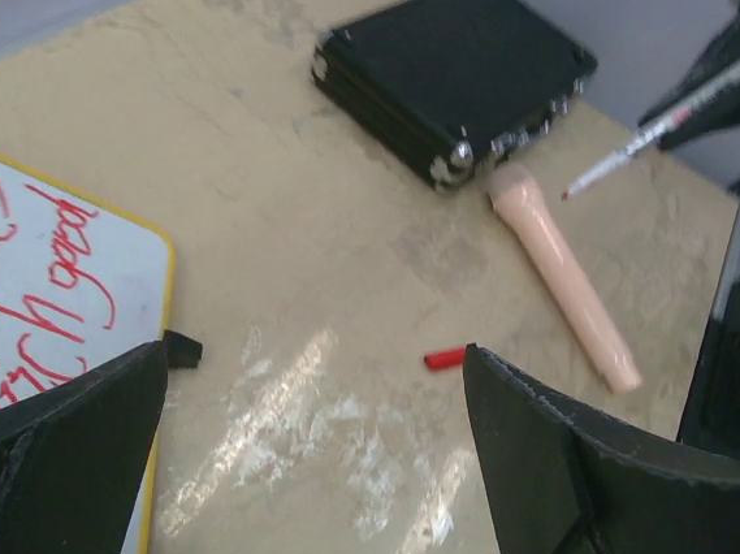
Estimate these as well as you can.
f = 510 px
Query: Would a gripper starting at the right edge of the image have more or less risk of hitting the marker at pixel 731,73 than one at the left edge?
Result: more
Query: To bring the board at pixel 43,282 to the middle of the view, should the image content be dragged left or right?
Result: right
Query: Pulling the board at pixel 43,282 toward the side edge of the photo it's closest to: right or left?
Result: left
